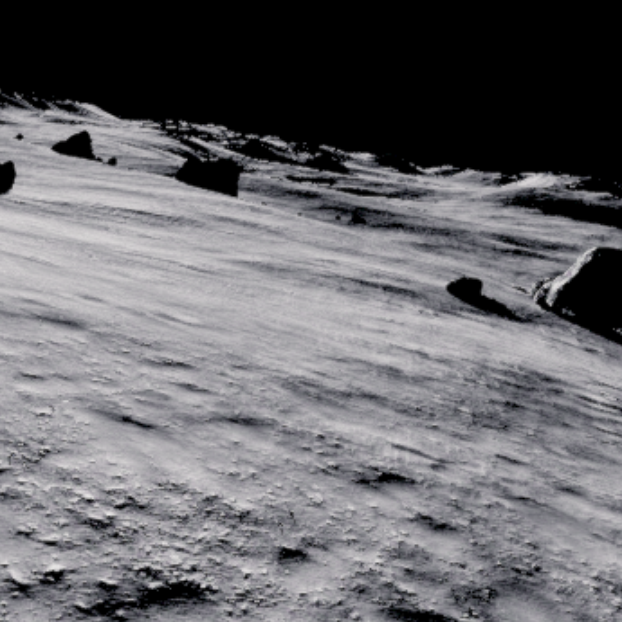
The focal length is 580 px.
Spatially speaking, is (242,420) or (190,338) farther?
(190,338)

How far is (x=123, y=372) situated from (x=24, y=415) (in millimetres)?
2445

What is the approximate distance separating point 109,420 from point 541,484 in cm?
716

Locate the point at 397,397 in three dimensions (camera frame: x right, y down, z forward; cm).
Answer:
(189, 194, 1245)

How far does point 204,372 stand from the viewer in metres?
9.79

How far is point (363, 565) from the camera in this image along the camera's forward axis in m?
5.49

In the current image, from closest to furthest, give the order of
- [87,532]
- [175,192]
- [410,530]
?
1. [87,532]
2. [410,530]
3. [175,192]

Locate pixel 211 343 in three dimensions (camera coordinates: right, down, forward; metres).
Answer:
(-2.06, 0.73, 12.05)

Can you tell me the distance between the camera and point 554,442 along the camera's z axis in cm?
1247

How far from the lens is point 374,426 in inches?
387

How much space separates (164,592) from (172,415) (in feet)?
11.6

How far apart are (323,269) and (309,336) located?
1889cm

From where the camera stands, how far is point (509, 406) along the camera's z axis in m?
14.5

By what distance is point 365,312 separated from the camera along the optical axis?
23.5 m

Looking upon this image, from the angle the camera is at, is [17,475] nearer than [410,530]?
Yes

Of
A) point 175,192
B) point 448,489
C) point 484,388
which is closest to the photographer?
point 448,489

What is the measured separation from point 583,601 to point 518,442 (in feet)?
18.7

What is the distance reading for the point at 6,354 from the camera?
7700mm

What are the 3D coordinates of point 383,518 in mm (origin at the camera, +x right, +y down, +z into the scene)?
(862, 2485, 6582)

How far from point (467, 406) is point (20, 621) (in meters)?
11.4

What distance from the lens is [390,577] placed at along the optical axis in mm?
5436

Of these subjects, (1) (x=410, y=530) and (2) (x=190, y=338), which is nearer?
(1) (x=410, y=530)

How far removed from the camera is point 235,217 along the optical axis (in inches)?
2203
